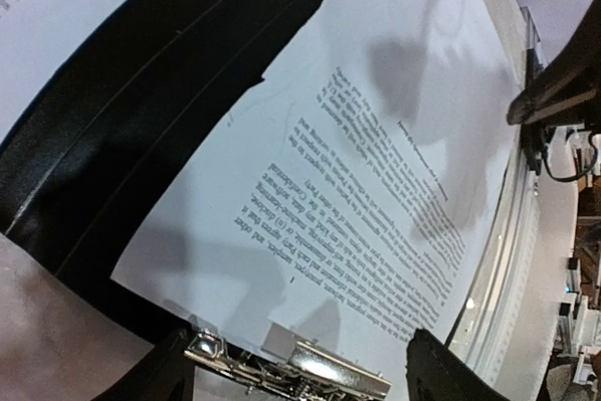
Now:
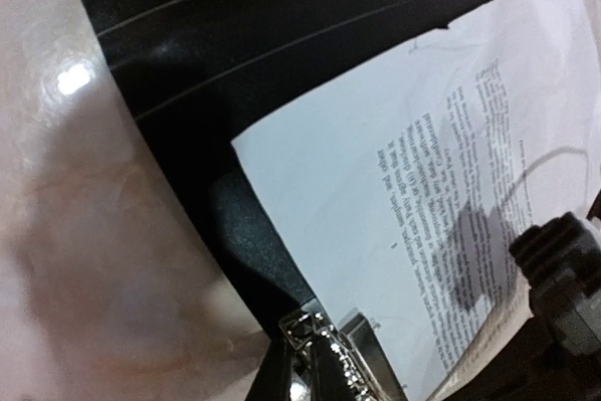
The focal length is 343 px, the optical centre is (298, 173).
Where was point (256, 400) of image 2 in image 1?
on the gripper
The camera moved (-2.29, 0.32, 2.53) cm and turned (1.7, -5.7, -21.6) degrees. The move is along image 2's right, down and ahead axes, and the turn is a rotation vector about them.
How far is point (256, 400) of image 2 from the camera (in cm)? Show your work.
In image 1: it moves with the camera, so can't triangulate
Depth ≈ 6.1 cm
